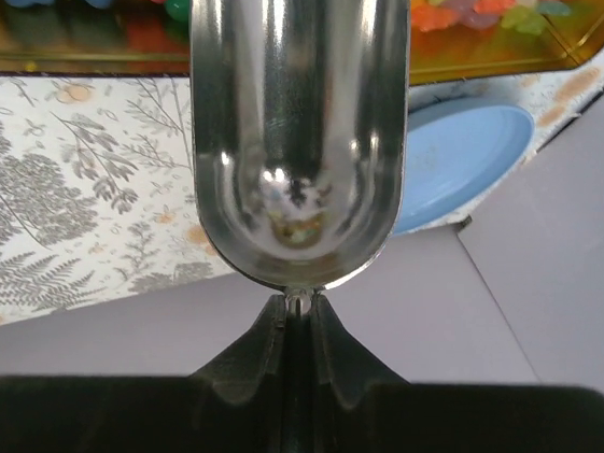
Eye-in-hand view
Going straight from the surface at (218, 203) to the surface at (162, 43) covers 83 millimetres.
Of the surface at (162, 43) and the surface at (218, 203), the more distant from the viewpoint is the surface at (162, 43).
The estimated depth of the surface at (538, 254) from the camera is 528 millimetres.
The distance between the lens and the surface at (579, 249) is 476 millimetres.
